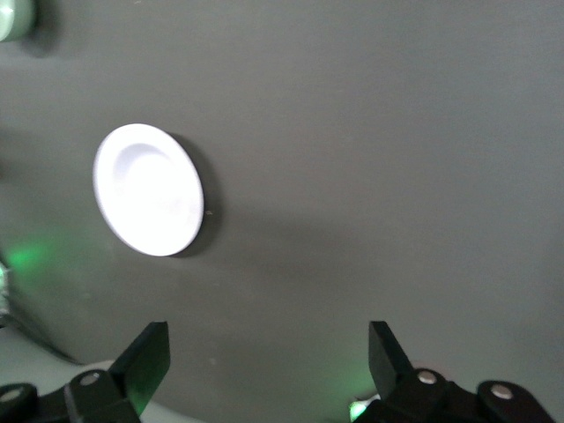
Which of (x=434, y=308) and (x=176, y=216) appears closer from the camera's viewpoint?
(x=434, y=308)

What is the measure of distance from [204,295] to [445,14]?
0.544 meters

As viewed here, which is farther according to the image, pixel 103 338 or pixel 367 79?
pixel 103 338

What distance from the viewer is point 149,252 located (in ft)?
1.927

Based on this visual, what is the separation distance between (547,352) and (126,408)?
517 millimetres

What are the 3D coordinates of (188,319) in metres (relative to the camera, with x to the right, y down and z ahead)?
(-0.182, 0.202, 0.642)

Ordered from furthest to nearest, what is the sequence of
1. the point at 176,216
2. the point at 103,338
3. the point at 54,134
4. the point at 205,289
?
the point at 103,338 > the point at 54,134 > the point at 205,289 > the point at 176,216

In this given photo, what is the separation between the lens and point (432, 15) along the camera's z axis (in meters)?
0.377

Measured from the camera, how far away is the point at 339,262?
497mm

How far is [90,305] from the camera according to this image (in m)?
0.744

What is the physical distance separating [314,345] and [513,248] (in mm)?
320

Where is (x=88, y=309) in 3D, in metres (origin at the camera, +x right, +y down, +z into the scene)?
(-0.435, 0.215, 0.751)

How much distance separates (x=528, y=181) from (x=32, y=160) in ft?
2.806

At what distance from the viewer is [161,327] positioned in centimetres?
14.5

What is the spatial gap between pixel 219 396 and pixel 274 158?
0.488 m

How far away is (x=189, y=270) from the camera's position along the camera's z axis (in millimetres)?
609

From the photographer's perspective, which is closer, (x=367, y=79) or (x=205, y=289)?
(x=367, y=79)

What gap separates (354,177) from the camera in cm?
45.7

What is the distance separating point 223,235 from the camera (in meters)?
0.562

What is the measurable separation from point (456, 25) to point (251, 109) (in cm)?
26.9

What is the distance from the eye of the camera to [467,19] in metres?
0.367

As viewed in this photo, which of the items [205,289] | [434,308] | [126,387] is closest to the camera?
[126,387]

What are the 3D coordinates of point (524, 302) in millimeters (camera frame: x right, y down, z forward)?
(298, 112, 419)
